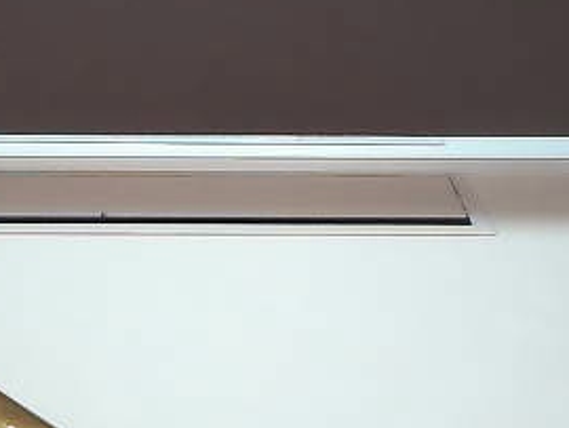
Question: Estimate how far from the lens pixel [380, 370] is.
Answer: approximately 18.8 in

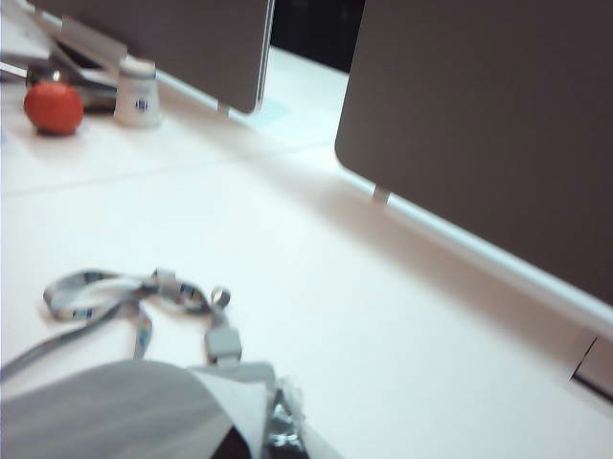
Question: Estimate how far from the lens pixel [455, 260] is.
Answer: approximately 20.9 in

